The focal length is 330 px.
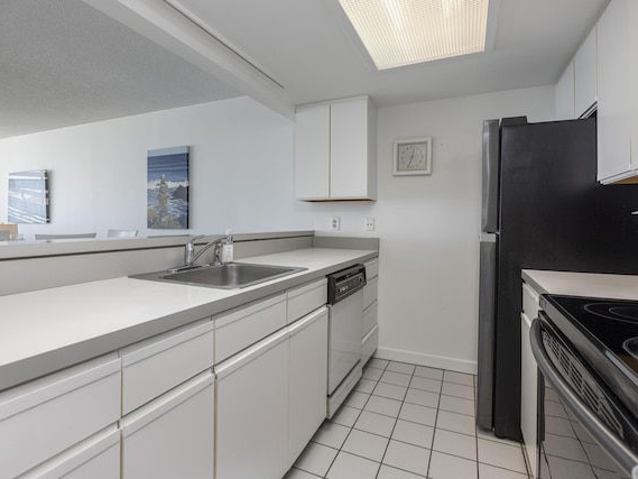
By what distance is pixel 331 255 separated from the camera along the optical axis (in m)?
2.28

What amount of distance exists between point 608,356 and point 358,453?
4.27ft

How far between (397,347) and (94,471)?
2372 millimetres

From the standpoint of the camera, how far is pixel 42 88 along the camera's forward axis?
2.90 metres

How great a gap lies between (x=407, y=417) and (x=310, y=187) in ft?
5.60

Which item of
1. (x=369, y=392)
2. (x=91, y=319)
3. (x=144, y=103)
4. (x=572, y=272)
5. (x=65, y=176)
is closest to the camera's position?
(x=91, y=319)

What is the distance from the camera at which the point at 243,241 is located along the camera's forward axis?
2.03 m

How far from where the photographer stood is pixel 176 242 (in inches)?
61.9

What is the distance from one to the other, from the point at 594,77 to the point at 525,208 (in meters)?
0.66

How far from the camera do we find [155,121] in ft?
11.3

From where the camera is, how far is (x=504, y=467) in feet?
4.99

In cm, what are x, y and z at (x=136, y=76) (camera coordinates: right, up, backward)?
(-147, 131, -259)

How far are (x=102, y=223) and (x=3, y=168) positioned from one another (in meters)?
2.59

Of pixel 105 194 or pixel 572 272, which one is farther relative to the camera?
pixel 105 194

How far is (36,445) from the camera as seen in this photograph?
1.75 feet

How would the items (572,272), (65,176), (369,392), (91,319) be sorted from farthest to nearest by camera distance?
(65,176) → (369,392) → (572,272) → (91,319)

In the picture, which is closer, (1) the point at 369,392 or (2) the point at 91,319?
(2) the point at 91,319

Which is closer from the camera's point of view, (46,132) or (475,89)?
(475,89)

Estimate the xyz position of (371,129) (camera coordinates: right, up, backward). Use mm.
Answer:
(402, 848, -2554)

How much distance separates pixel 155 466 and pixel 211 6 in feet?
5.64

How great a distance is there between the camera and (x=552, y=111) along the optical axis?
2.28 meters

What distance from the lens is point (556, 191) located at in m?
1.59

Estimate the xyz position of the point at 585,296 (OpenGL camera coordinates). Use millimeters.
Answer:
(884, -190, -1128)
